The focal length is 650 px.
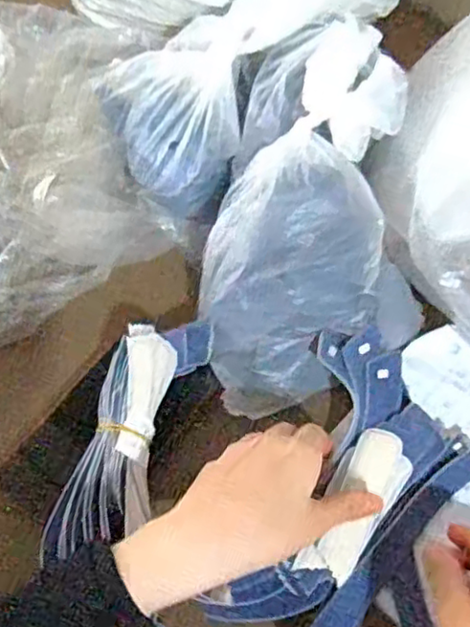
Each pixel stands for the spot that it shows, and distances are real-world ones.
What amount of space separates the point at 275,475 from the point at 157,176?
25.0 cm

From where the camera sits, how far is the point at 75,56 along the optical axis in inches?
21.10

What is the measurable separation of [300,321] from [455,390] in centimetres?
12.7

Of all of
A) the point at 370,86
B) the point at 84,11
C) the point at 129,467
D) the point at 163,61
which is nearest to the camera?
the point at 129,467

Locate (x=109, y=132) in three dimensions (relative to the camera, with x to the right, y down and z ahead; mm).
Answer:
(-96, -132, 518)

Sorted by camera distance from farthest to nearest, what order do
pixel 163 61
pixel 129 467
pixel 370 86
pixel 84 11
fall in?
1. pixel 84 11
2. pixel 163 61
3. pixel 370 86
4. pixel 129 467

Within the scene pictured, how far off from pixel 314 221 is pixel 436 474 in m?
0.179

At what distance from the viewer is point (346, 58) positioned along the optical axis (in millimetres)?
439

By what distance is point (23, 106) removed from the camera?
53.6 cm

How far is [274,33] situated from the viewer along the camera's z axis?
1.537 ft

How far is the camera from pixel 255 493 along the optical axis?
33.5 cm

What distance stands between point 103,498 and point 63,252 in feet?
0.578

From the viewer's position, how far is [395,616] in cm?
37.2

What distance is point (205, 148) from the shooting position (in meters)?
0.476

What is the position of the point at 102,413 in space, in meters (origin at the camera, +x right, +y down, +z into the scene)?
(-0.083, 0.063, 0.398)

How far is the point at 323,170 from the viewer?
40.5 centimetres

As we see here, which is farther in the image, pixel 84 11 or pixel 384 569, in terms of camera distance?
pixel 84 11

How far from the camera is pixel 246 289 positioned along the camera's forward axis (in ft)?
1.398

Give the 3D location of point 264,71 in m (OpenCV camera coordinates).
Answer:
(0.017, -0.151, 0.457)

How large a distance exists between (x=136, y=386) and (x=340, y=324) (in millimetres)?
138

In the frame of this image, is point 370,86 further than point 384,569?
Yes

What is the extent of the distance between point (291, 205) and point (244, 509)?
18.4 cm

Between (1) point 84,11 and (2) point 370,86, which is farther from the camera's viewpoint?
(1) point 84,11
